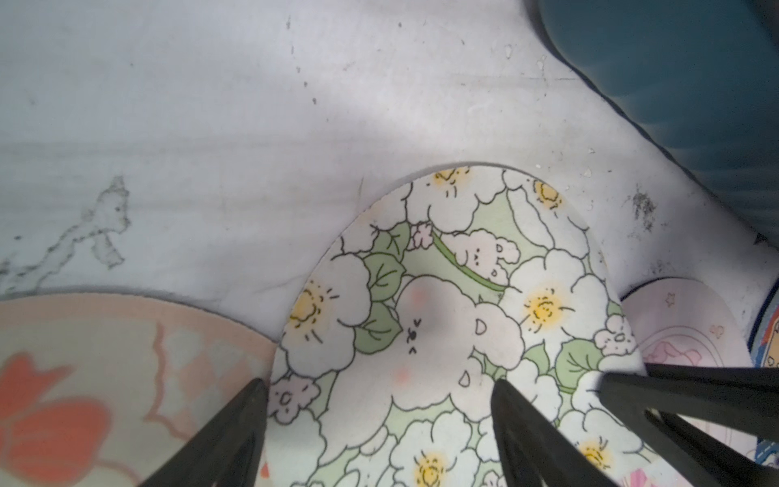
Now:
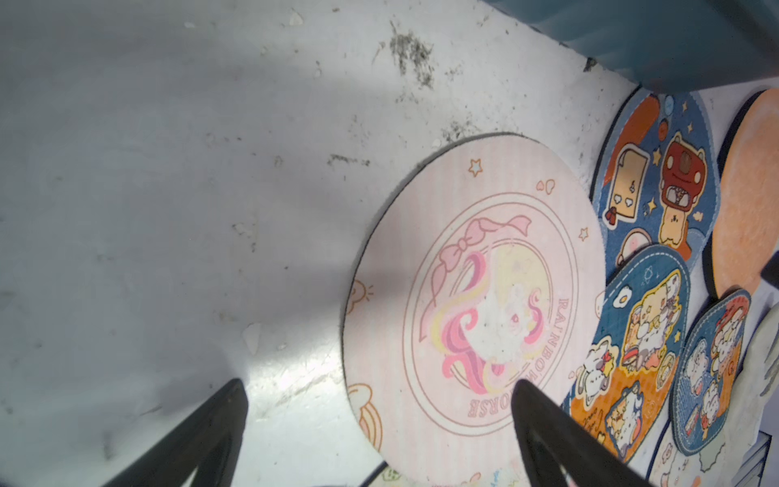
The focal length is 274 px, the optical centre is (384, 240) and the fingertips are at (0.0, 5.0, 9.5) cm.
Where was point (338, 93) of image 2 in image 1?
[598, 222]
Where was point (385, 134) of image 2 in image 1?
[617, 256]
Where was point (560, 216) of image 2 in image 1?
[724, 360]
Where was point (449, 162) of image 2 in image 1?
[654, 290]
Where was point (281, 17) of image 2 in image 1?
[581, 170]
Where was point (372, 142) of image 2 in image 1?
[608, 260]
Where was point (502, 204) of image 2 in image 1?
[682, 335]
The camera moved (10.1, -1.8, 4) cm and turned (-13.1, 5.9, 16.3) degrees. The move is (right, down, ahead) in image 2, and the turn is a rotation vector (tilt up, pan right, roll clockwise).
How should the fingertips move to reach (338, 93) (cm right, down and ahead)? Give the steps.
In image 1: (598, 222)
Lens distortion: small
Corrected for the turn = (598, 222) rotated by (13.1, -5.9, -16.3) degrees = (546, 105)
Parallax in x = 546 - 338 = 208 px
Pixels from centre = 546 - 384 = 162 px
Depth = (focal length * move right - pixels from centre * move ahead) / parallax = (274 * 10.1 - 162 * 4) / 208 = (2767.4 - 648) / 208 = 2119.4 / 208 = 10.2 cm
Right of the camera: about -1.7 cm
Down from the camera: about -5.1 cm
Offset = (right, down, depth) - fingertips = (-1.7, -5.1, 10.2) - (0.0, 5.0, 9.5) = (-1.7, -10.1, 0.7) cm
Would closing now pinch that exact spot? no
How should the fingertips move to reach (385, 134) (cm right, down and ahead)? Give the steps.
In image 1: (617, 256)
Lens distortion: small
Corrected for the turn = (617, 256) rotated by (13.1, -5.9, -16.3) degrees = (567, 135)
Parallax in x = 567 - 385 = 182 px
Pixels from centre = 567 - 384 = 183 px
Depth = (focal length * move right - pixels from centre * move ahead) / parallax = (274 * 10.1 - 183 * 4) / 182 = (2767.4 - 732) / 182 = 2035.4 / 182 = 11.2 cm
Right of the camera: about 0.0 cm
Down from the camera: about -4.1 cm
Offset = (right, down, depth) - fingertips = (0.0, -4.1, 11.2) - (0.0, 5.0, 9.5) = (0.0, -9.1, 1.7) cm
Would closing now pinch that exact spot? no
